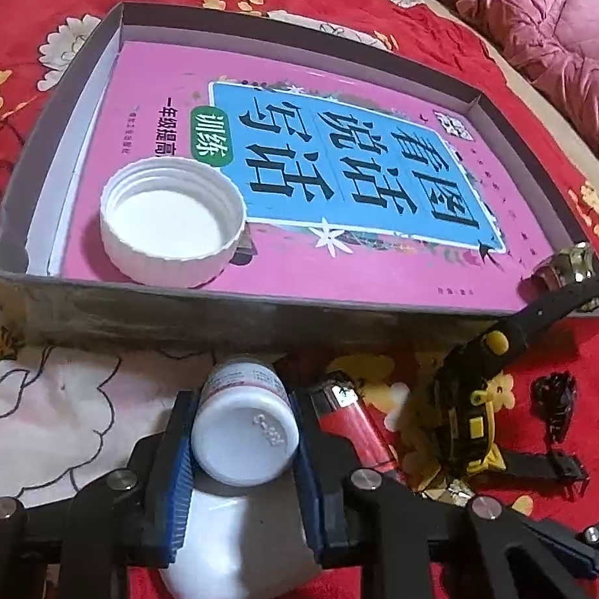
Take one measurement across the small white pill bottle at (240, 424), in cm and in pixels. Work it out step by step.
True size: about 2.5 cm
Edge pixels: (193, 424), (296, 424)
Apparent size = 296 - 193 = 103 px
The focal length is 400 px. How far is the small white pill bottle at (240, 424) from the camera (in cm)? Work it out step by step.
Distance = focal length * true size / apparent size = 400 * 2.5 / 103 = 9.7 cm
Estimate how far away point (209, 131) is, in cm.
18.7
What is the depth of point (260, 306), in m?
0.107
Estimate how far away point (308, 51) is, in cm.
24.8
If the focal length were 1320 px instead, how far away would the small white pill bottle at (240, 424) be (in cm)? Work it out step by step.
Distance = focal length * true size / apparent size = 1320 * 2.5 / 103 = 32.0 cm
